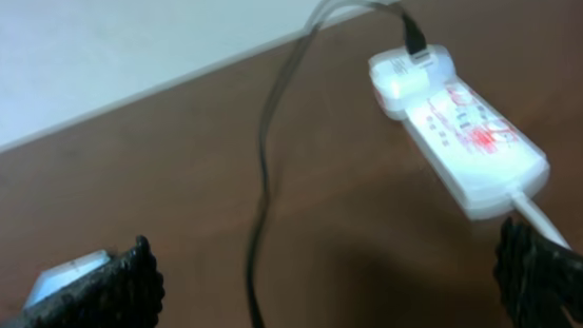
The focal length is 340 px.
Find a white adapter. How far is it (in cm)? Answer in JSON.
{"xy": [490, 165], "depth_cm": 24.0}
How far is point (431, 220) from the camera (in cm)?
24.9
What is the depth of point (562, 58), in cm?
34.3
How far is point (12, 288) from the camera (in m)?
0.321
